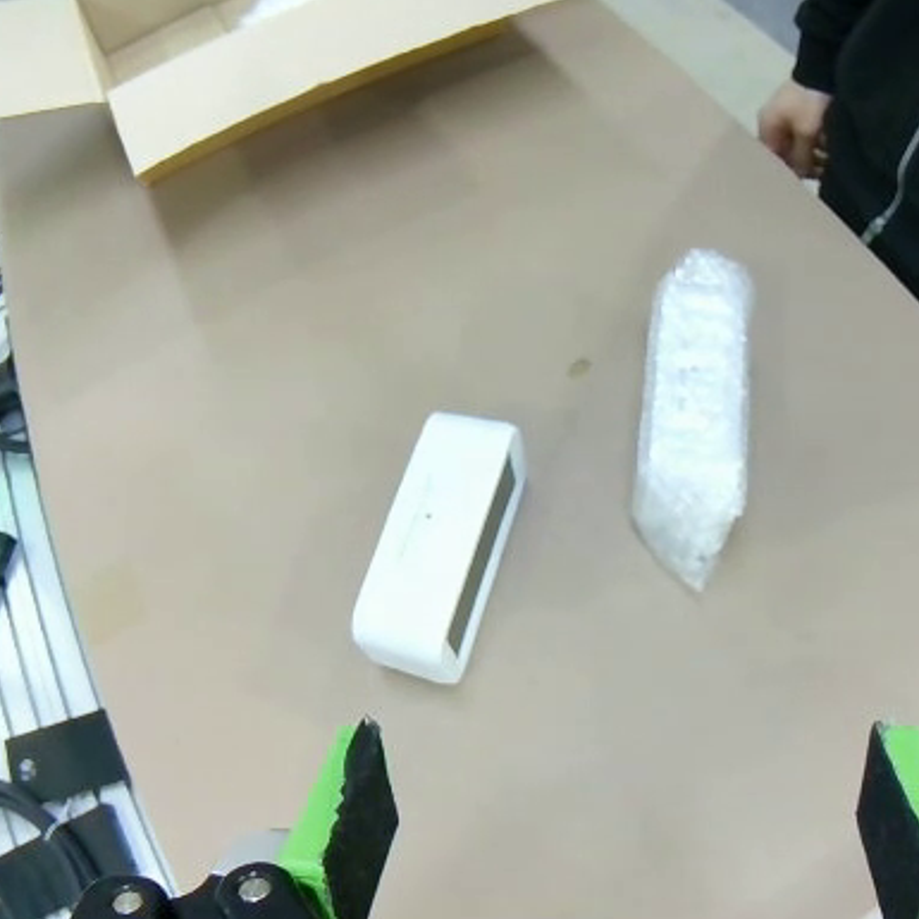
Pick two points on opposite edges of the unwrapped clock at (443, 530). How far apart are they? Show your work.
Real size ≈ 13.8 cm
Edges: (399, 672), (480, 417)
Size in pixels = sqrt((480 - 399)^2 + (672 - 417)^2) = 268 px
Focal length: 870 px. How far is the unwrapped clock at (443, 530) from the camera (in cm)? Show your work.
Distance from the camera = focal length * real size / size in pixels = 870 * 13.8 / 268 = 44.8 cm
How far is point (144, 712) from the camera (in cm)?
45.2
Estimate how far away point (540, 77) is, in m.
0.69
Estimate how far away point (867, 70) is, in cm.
59.0
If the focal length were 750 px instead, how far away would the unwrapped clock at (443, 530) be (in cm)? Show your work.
Distance from the camera = focal length * real size / size in pixels = 750 * 13.8 / 268 = 38.6 cm
